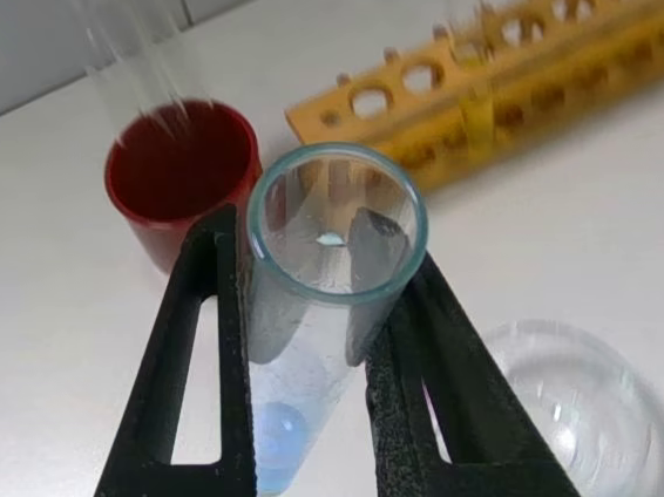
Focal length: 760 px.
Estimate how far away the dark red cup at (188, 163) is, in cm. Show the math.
Real span ≈ 8.3 cm
Edges: (124, 217), (244, 119)
Span in the image = √((244 − 124)² + (217 − 119)²) = 155 px
Depth = focal length × real span ÷ span in the image = 760 × 8.3 ÷ 155 = 40.7 cm
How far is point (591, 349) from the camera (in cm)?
38.5
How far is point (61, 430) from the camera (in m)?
0.43
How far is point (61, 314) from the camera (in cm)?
46.8
